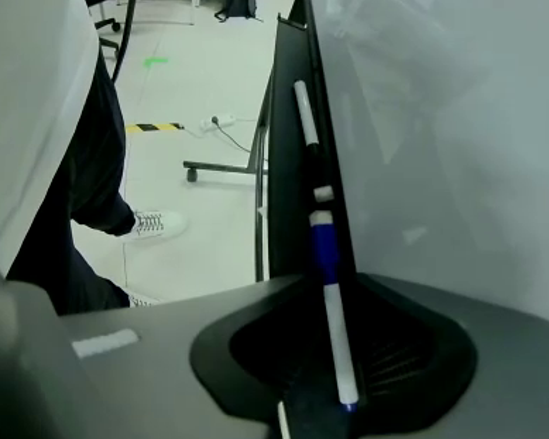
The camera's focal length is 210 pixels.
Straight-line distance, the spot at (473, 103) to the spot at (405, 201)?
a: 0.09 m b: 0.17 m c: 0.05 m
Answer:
c: 0.05 m
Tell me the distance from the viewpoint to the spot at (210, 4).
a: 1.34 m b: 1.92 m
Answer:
a: 1.34 m
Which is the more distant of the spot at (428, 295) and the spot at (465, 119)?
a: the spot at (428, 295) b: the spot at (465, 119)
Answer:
a: the spot at (428, 295)
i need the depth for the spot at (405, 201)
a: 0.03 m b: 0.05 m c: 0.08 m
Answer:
c: 0.08 m
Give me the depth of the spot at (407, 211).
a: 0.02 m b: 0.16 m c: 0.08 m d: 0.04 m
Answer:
c: 0.08 m
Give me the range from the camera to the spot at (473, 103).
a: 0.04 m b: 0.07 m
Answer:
a: 0.04 m
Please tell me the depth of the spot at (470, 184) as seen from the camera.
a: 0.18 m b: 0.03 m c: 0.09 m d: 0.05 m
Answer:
d: 0.05 m
